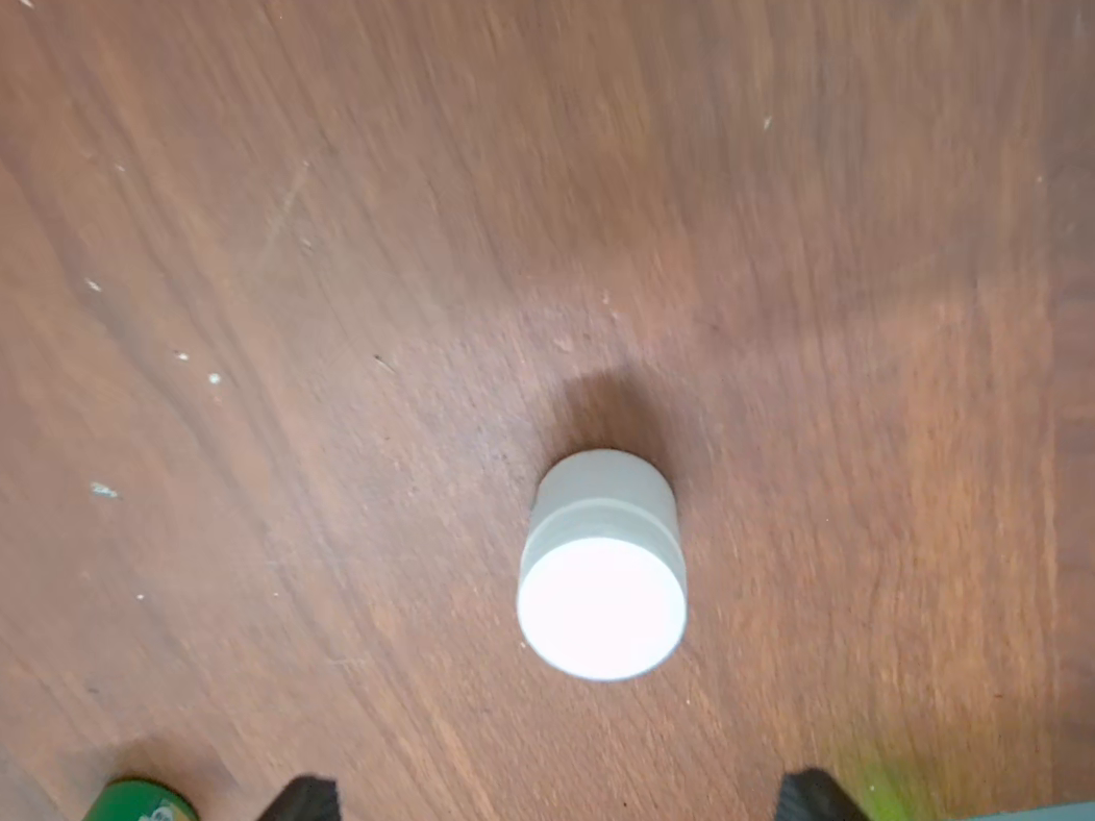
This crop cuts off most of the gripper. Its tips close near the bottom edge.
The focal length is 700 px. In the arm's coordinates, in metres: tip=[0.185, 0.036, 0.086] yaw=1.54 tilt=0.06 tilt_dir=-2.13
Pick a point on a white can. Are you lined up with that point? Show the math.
White can: at (603, 586)
Going straight down, the gripper lands at: (586, 611)
Error right in the image ≈ 0.003 m
Error up in the image ≈ 0.006 m
Image right, in the arm's axes = (cos(yaw), sin(yaw)) = (cos(1.54), sin(1.54)) = (0.031, 1.000)
Image up, in the arm's axes = (-sin(yaw), cos(yaw)) = (-1.000, 0.031)
Move = error right × image right + error up × image up = 0.003 × (0.031, 1.000) + 0.006 × (-1.000, 0.031) = (-0.006, 0.003) m
New position = tip + move = (0.185, 0.036) + (-0.006, 0.003) = (0.179, 0.039) m
Length of the move = √((-0.006)² + 0.003²) = 0.007 m
Lined up (within 0.02 m)? 0.007 < 0.02, so yes
